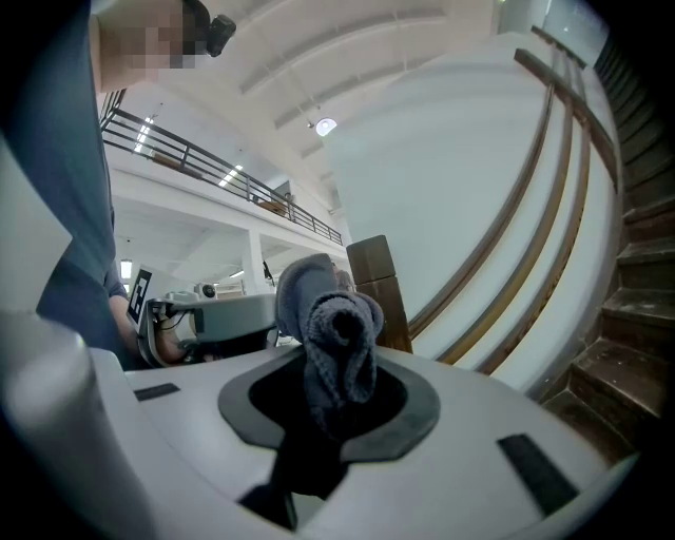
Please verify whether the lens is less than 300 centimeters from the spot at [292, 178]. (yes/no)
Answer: no
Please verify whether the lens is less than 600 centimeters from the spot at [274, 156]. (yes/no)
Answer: yes
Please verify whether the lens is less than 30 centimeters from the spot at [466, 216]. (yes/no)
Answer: no
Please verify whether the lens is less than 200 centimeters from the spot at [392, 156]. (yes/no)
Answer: yes
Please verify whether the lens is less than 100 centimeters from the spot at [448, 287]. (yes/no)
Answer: yes
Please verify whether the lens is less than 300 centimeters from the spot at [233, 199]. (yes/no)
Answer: yes
